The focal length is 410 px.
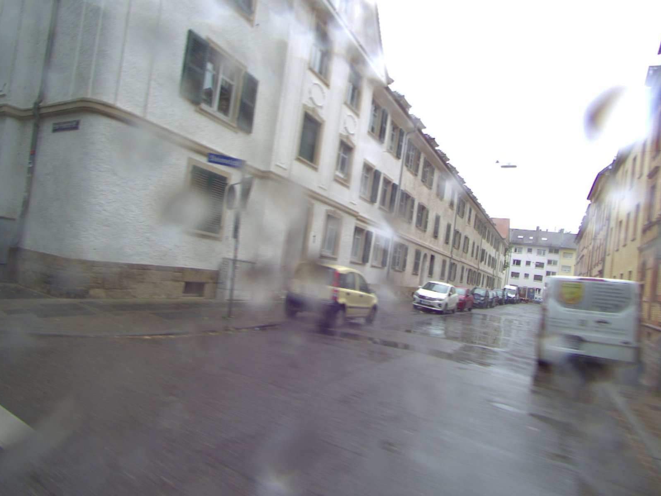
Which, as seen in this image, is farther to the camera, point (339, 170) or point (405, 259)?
point (405, 259)

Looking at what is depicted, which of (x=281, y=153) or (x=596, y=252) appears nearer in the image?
(x=281, y=153)

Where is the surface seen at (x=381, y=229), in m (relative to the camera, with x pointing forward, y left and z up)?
(21.45, -2.70, 0.96)

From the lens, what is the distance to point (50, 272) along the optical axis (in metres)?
8.41

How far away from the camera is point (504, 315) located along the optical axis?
87.2 feet

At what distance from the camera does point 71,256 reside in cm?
829

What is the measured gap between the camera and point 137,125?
9116 mm

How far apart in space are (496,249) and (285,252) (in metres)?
57.3

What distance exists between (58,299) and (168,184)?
3.45 m

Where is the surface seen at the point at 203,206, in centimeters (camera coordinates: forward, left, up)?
(1083, 329, 104)

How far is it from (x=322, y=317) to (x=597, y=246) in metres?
38.3

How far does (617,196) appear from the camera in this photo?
28583mm

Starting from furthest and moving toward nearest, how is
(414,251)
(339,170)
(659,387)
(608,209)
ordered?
(608,209) > (414,251) > (339,170) > (659,387)

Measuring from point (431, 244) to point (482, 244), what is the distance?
24.4m

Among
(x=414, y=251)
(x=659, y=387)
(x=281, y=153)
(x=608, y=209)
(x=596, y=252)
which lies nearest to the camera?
(x=659, y=387)

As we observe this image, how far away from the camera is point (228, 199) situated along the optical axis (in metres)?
9.93

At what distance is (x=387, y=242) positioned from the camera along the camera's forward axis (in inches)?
873

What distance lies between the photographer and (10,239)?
30.8 feet

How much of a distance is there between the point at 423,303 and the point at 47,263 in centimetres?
1533

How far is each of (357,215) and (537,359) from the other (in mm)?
10769

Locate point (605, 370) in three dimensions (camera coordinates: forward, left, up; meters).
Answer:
(8.44, -5.98, -2.55)

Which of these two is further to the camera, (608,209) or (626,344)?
(608,209)

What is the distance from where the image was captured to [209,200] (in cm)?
1106
